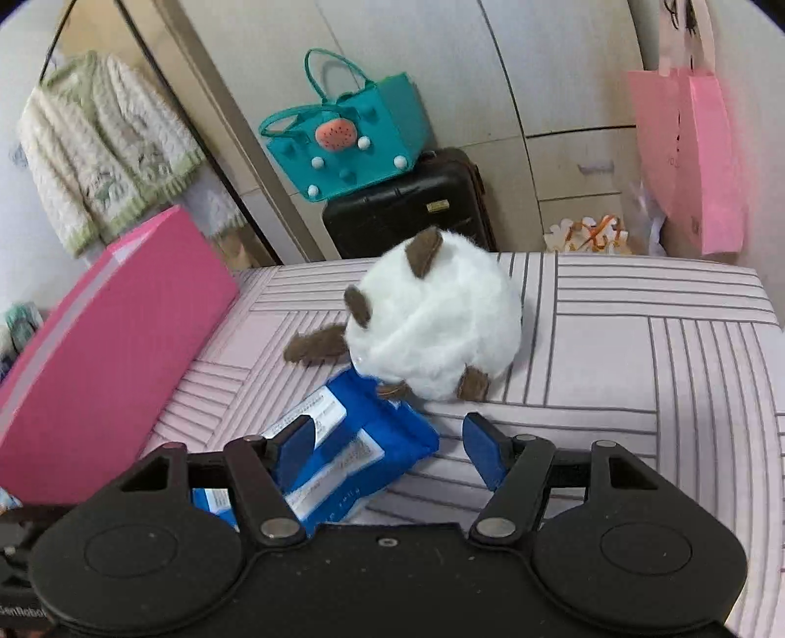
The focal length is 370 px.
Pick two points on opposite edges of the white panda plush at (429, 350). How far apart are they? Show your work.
Physical span ≈ 7.5 cm
Edges: (362, 277), (475, 400)
Apparent span = √((475 - 362)² + (400 - 277)²) = 167 px
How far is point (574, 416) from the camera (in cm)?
14.8
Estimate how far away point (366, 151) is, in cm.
70.0
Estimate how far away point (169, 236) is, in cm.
27.0
